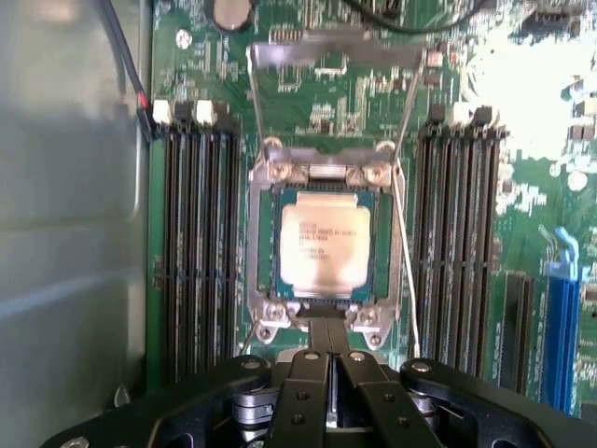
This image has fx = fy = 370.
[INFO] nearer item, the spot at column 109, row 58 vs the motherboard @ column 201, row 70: the spot at column 109, row 58
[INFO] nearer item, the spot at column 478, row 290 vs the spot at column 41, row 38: the spot at column 41, row 38
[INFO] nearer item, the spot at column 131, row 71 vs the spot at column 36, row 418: the spot at column 36, row 418
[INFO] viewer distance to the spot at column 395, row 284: 7.2 inches
